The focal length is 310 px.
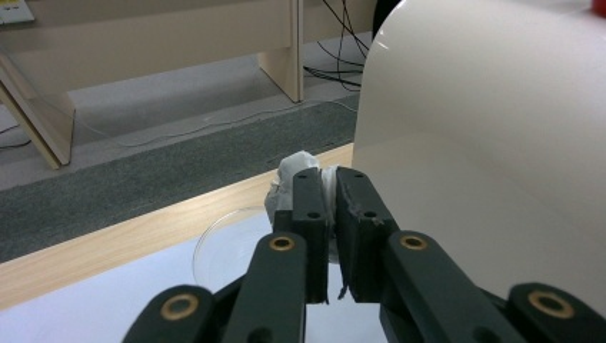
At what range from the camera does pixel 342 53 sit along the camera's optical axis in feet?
7.047

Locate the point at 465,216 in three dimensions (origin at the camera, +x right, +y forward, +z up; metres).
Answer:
(0.075, 0.143, -0.021)

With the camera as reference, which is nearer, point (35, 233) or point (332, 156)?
point (332, 156)

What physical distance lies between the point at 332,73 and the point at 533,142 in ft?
6.474

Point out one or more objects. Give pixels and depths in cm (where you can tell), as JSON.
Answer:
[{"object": "cream canister wall", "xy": [493, 143], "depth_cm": 12.0}, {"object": "small white crumpled wad", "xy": [285, 177]}, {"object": "dish", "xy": [227, 243], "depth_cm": 20.4}]

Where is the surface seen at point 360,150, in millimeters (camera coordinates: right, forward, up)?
(39, 213, 14)

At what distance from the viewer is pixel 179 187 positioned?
1.291m

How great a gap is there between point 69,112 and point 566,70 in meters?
2.062

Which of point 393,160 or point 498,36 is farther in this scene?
point 393,160

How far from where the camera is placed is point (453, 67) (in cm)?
13.3

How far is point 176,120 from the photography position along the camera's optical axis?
166.1 centimetres

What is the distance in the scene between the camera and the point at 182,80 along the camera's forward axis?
200.2 centimetres

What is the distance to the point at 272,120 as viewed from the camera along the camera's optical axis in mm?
1647

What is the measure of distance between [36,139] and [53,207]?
0.312 metres

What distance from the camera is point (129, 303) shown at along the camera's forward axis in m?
0.254

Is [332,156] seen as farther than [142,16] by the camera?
No

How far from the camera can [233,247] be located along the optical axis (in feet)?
0.683

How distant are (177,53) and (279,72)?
63.3 centimetres
